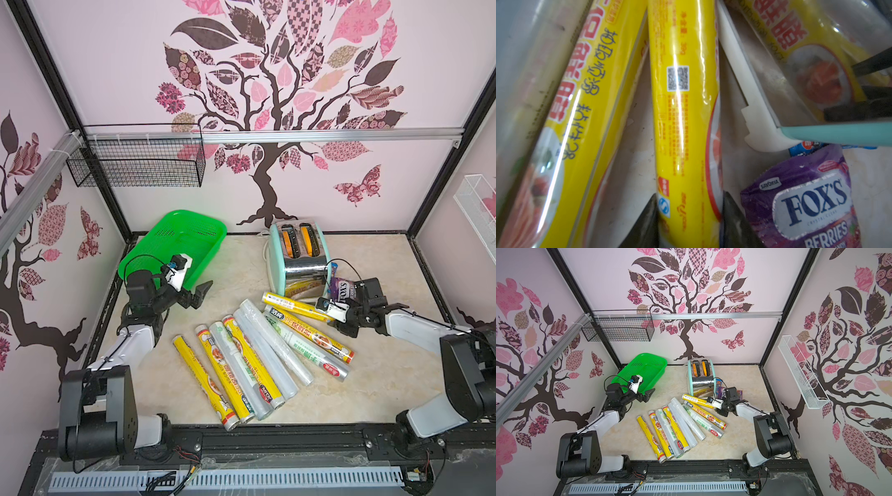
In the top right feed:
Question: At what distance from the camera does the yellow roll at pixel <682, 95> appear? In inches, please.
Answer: About 2.7 in.

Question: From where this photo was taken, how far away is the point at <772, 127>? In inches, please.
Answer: About 4.3 in.

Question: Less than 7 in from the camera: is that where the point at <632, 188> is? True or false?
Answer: True.

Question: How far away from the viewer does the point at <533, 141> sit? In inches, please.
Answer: About 3.0 in.

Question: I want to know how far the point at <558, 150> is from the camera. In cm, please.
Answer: About 6.7 cm.

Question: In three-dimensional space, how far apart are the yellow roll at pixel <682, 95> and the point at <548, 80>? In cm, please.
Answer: About 7.7 cm.

